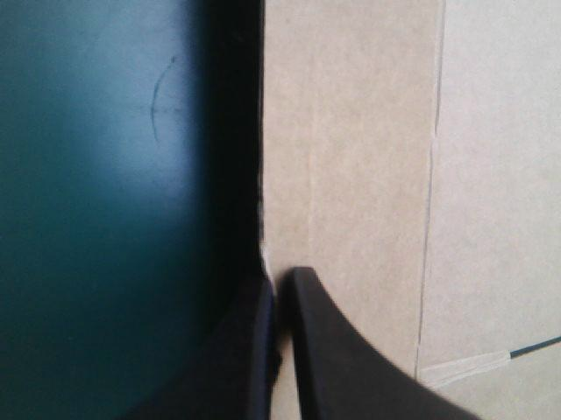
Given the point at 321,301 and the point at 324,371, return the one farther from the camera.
The point at 321,301.
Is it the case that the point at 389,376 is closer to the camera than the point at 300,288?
Yes.
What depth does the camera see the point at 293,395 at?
12.5 cm.
